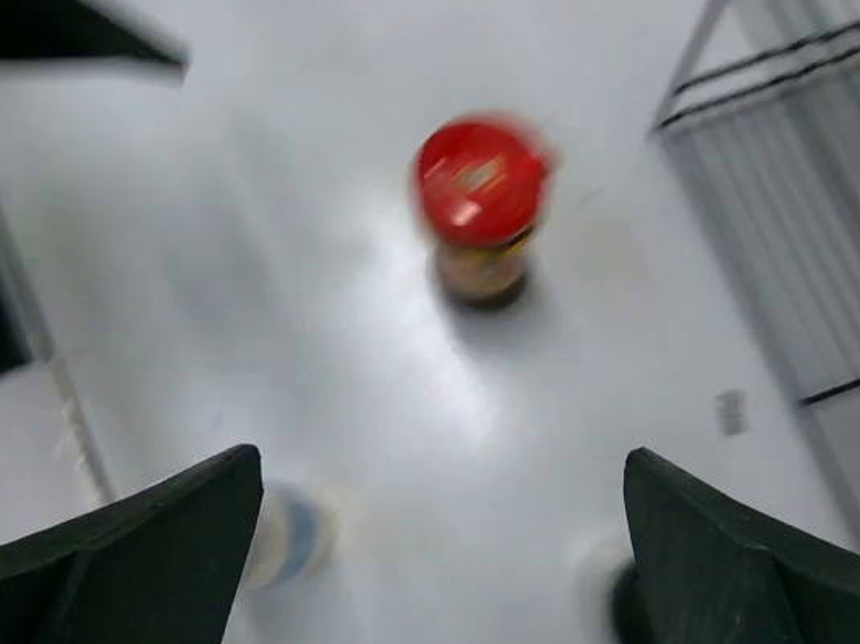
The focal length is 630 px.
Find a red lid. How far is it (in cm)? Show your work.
Location: (484, 163)
Edge pixels: (418, 181), (542, 181)
Apparent size = 542 - 418 = 124 px
True size ≈ 6.0 cm
Depth = focal length * true size / apparent size = 630 * 6.0 / 124 = 30.5 cm
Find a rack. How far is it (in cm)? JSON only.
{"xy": [815, 146], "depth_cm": 44.7}
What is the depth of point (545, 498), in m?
0.41
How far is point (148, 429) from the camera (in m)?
0.43
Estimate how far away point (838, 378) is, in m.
0.41
